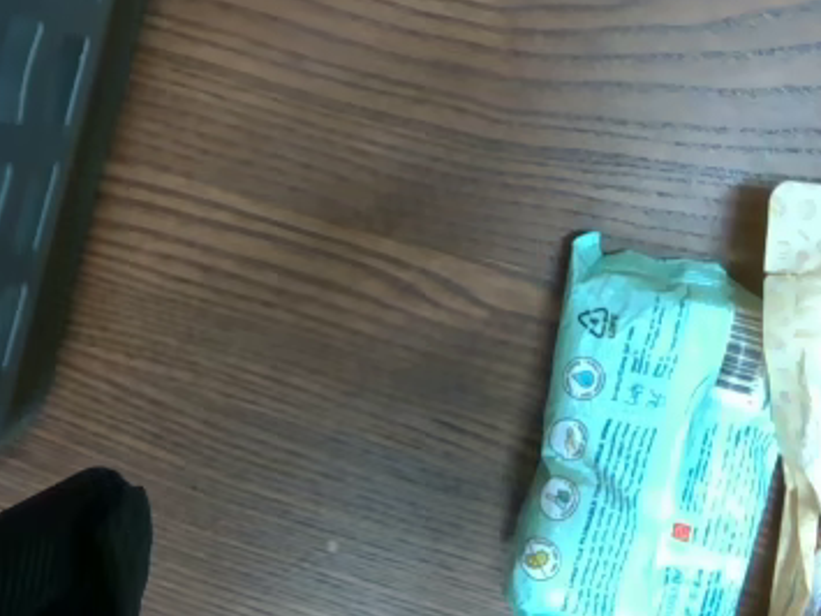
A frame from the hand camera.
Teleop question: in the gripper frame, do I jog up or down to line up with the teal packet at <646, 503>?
Down
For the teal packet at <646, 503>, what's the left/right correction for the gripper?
Right: 0.044 m
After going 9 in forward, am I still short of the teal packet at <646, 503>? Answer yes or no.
No
